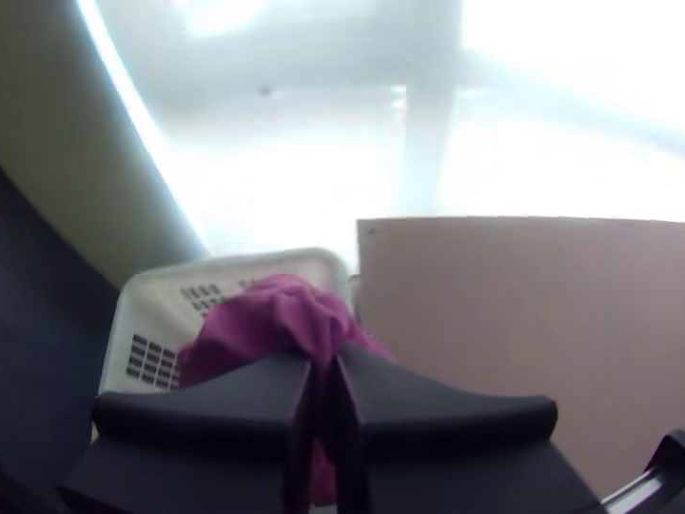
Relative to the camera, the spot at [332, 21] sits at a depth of 391 mm.
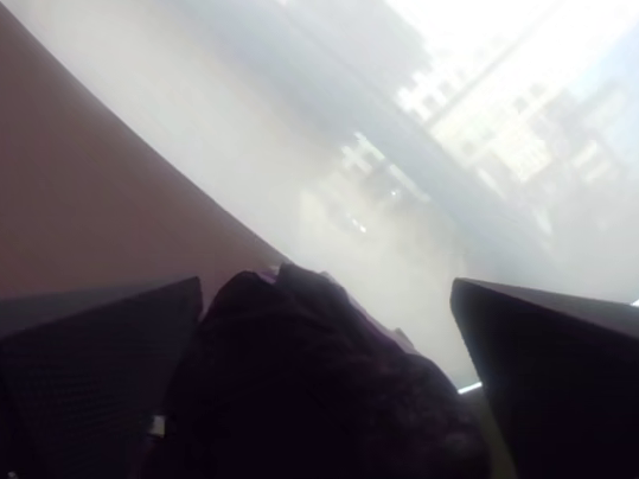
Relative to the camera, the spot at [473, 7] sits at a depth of 433 mm.
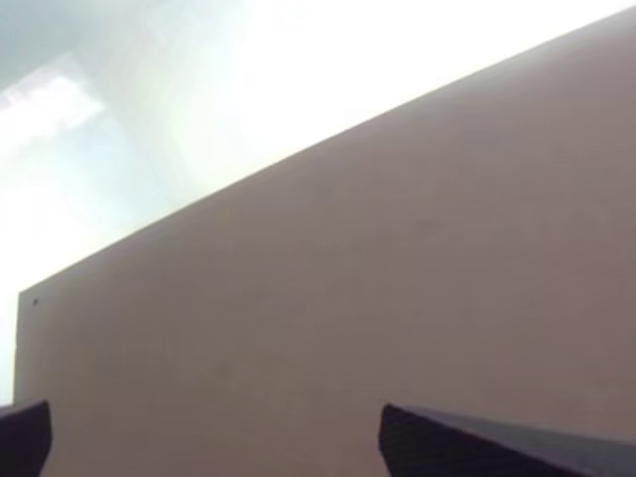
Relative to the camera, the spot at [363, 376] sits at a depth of 341 mm.
